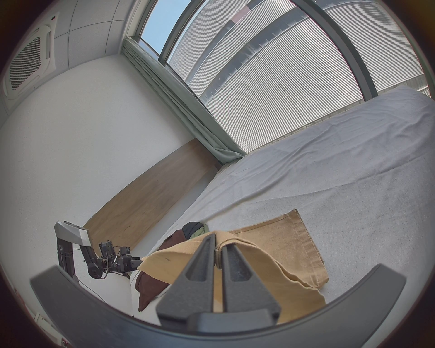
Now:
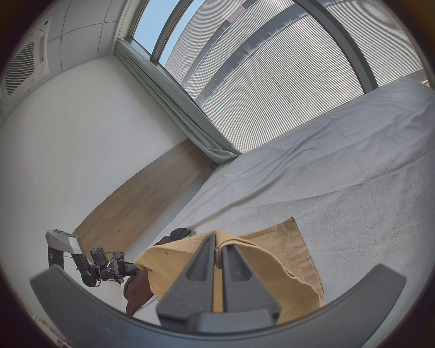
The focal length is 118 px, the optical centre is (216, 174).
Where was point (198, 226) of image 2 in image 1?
[209, 220]
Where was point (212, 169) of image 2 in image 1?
[218, 168]
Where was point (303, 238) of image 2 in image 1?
[304, 224]
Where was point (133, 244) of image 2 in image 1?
[142, 238]
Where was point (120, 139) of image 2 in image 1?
[130, 138]
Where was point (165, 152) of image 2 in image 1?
[174, 151]
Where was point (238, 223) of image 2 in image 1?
[249, 216]
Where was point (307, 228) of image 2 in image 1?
[308, 217]
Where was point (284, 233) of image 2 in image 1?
[289, 221]
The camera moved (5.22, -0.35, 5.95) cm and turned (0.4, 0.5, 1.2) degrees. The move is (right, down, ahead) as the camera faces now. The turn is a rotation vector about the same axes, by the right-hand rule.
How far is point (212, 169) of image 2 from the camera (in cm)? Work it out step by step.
Match in image 1: (218, 168)
Lens distortion: small
With the camera's turn undone = (218, 168) rotated by (-0.4, -0.5, -1.2) degrees = (217, 169)
Shift in x = 217 − 212 = 5 px, too small to triangulate
Depth ≈ 137.5 cm
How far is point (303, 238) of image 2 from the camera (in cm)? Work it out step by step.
Match in image 1: (304, 224)
Lens distortion: too large to triangulate
Depth ≈ 19.0 cm
